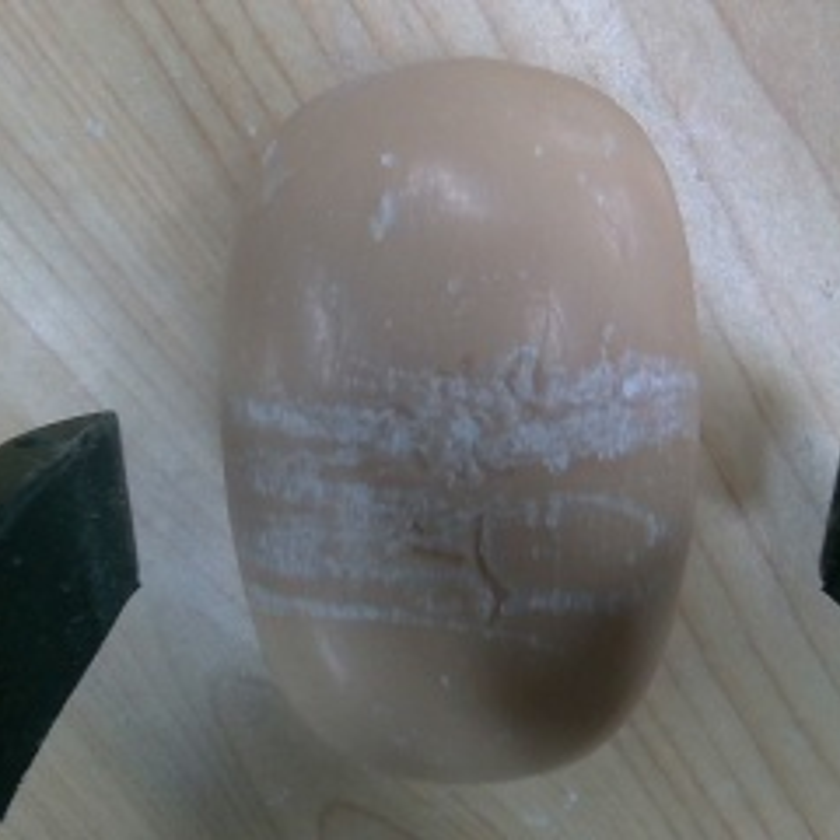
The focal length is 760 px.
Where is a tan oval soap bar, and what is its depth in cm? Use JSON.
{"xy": [460, 393], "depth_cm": 8.2}
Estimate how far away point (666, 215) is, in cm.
7.9
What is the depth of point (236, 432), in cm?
8.9
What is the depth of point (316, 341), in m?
0.08
